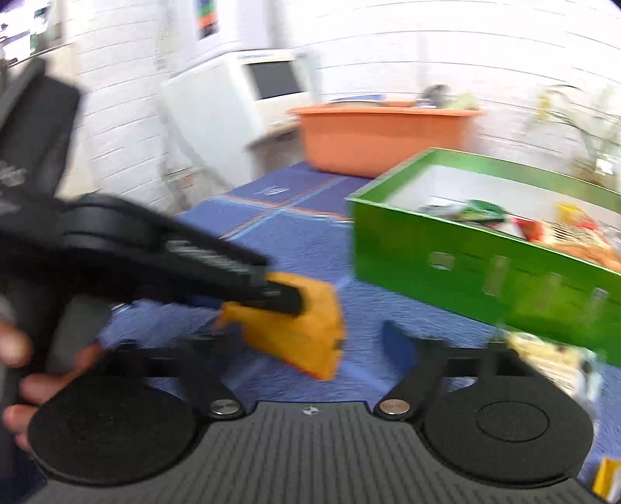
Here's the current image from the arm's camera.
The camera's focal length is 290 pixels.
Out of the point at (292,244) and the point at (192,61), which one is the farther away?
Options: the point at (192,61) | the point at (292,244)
the point at (192,61)
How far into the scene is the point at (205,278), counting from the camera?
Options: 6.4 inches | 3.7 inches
3.7 inches
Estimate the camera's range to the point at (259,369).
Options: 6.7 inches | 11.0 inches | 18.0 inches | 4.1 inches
6.7 inches
